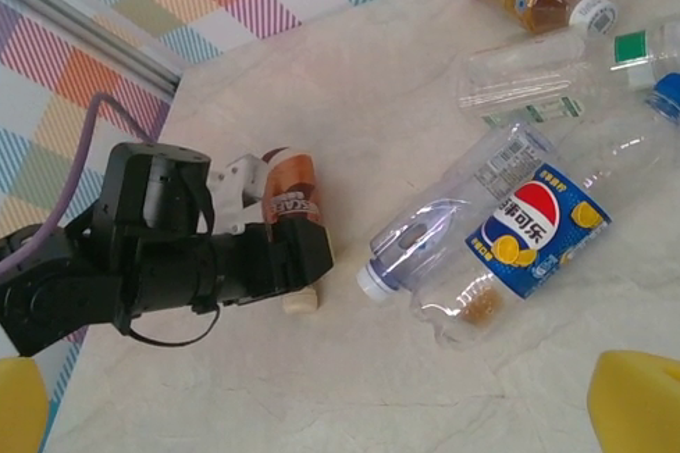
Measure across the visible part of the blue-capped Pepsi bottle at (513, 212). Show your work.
True span ≈ 23.7 cm
Endpoints: (411, 302), (672, 74)
Span in pixels = √((672 − 411)² + (302 − 74)²) = 347 px
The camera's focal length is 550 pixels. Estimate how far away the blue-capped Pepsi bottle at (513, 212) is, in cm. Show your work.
Depth = focal length × true span ÷ span in pixels = 550 × 23.7 ÷ 347 = 37.6 cm
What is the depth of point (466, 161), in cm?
42.0
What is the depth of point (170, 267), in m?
0.397
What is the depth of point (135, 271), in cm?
37.9
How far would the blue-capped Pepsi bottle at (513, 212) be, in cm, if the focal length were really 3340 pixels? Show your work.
Depth = focal length × true span ÷ span in pixels = 3340 × 23.7 ÷ 347 = 228.1 cm
